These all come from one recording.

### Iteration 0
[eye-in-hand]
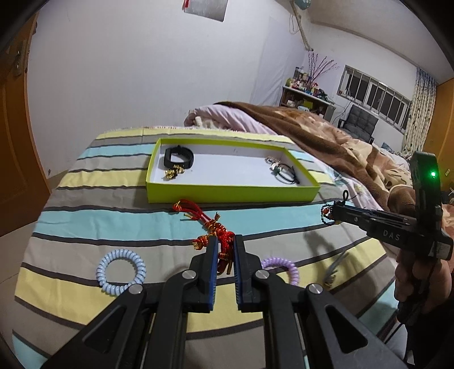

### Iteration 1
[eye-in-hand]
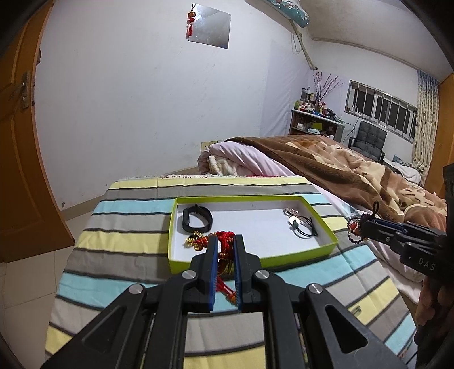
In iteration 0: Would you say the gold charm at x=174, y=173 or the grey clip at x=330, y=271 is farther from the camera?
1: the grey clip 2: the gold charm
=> 2
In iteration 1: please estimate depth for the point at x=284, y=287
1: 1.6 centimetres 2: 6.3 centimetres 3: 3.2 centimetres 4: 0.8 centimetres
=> 2

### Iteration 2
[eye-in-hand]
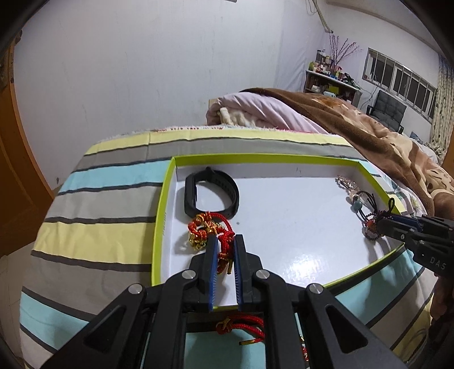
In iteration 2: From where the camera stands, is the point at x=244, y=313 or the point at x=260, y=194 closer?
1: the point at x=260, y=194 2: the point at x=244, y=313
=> 2

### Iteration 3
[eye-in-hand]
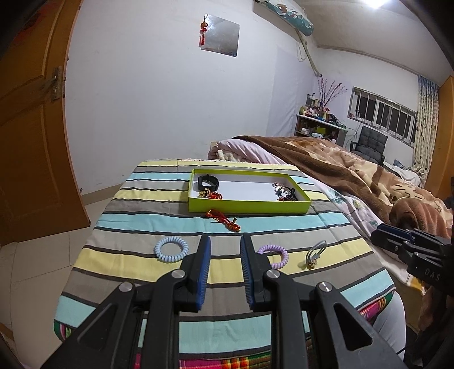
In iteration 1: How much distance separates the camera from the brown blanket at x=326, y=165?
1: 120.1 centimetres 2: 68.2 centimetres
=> 2
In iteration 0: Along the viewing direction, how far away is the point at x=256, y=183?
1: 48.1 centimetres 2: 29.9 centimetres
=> 2
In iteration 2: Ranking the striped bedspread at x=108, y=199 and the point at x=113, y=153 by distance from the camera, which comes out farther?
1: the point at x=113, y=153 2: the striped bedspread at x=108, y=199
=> 1
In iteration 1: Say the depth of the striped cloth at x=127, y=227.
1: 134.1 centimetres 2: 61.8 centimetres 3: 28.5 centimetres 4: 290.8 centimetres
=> 3
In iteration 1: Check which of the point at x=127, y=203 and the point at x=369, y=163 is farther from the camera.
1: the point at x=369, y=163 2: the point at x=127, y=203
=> 1
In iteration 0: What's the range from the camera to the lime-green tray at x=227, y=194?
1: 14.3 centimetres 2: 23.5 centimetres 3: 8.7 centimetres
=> 2
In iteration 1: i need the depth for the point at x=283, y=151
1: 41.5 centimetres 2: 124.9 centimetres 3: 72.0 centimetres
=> 3
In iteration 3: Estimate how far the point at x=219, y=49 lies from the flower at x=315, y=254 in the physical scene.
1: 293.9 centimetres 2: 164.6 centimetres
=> 2
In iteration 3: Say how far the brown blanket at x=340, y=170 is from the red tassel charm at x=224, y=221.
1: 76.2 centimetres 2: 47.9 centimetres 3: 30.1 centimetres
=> 1
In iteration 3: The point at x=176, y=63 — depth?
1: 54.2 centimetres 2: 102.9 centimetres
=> 2
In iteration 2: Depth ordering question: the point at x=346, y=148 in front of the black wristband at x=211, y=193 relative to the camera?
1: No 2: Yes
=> 1
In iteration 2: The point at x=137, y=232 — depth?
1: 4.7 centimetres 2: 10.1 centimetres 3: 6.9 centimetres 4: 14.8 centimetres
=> 4
